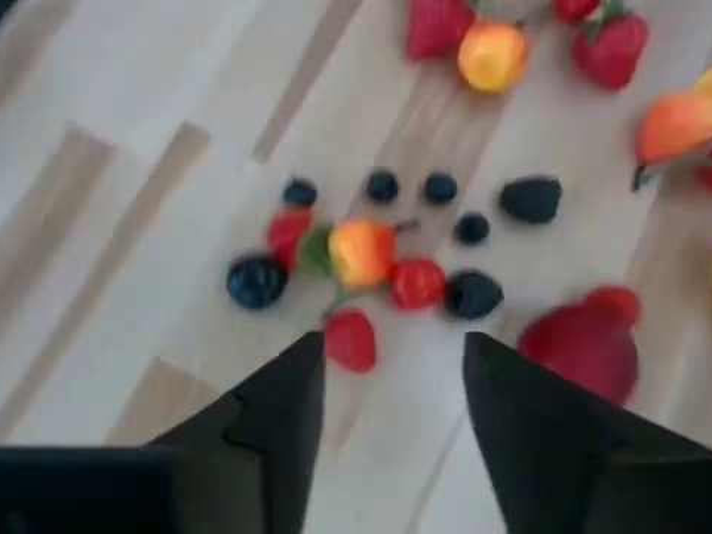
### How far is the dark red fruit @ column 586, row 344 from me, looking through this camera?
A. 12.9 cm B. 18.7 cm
B.

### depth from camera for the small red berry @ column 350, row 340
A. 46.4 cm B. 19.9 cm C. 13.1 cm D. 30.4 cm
B.

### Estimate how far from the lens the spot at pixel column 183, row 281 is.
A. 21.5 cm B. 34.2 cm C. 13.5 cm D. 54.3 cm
A.

